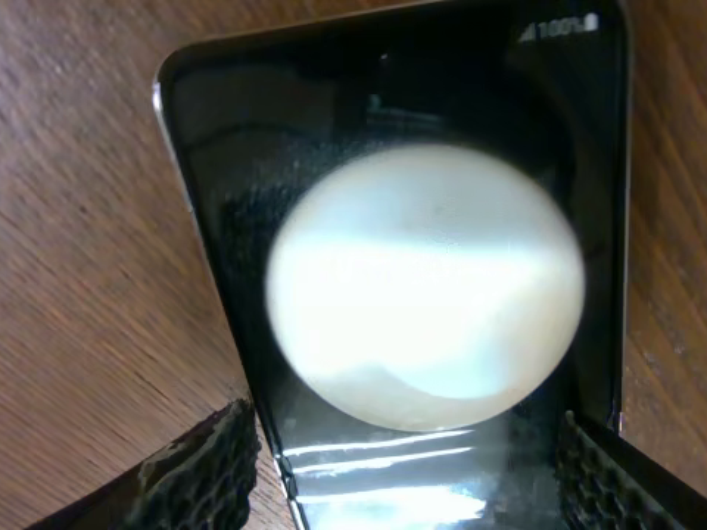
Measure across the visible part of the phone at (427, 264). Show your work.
True span ~ 7.8 cm
Edges: (209, 266), (624, 263)
Span in the image = sqrt((624 - 209)**2 + (266 - 263)**2) = 415 px
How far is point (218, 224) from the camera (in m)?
0.08
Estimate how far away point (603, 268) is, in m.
0.09
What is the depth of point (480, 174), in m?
0.07
